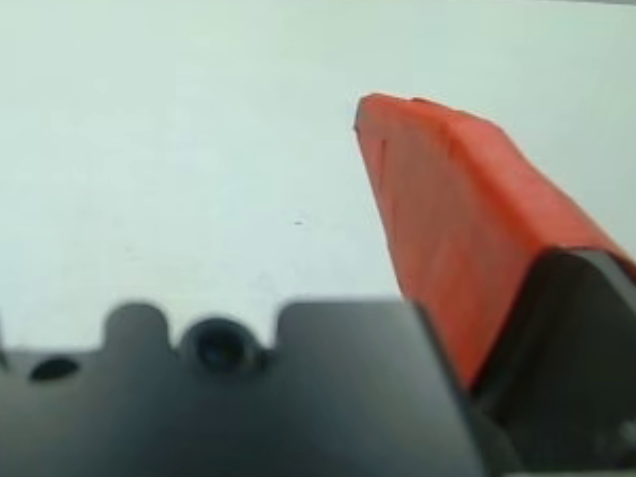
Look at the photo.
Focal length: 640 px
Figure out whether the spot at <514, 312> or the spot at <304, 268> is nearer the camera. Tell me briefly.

I'd say the spot at <514, 312>.

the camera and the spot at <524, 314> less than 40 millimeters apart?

Nope.

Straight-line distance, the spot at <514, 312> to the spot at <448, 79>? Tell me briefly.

Around 361 millimeters, point to point.

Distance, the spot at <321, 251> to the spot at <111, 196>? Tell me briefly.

Approximately 82 millimeters.

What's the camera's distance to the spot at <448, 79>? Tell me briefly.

430 millimeters, roughly.

